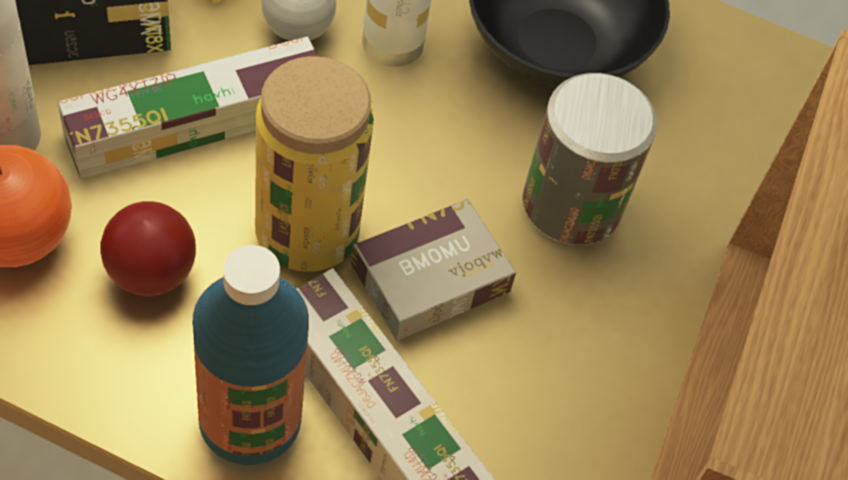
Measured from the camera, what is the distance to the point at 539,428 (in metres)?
0.927

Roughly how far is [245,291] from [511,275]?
0.262 metres

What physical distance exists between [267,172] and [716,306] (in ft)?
1.085

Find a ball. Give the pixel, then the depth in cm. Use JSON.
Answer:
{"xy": [148, 248], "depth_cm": 90.1}

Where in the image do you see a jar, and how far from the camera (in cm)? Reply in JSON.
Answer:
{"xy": [311, 162], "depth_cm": 86.0}

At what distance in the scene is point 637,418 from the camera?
93.9 cm

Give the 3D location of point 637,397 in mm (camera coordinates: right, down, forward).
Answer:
(144, 106, 947)

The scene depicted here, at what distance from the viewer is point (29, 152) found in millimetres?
922

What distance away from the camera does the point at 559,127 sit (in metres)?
0.925

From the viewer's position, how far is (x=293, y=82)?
2.845 ft

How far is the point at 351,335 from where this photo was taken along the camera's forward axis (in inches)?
35.43

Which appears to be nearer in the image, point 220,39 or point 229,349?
point 229,349

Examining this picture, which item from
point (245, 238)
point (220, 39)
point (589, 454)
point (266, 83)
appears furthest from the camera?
point (220, 39)

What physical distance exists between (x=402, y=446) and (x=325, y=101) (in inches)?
8.52

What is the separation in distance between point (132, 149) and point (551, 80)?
0.307 metres

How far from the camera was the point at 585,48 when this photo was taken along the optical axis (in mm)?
1105

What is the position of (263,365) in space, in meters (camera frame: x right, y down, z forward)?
(-0.089, 0.070, 0.783)

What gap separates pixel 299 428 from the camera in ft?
2.965

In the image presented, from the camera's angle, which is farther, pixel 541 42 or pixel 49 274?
pixel 541 42
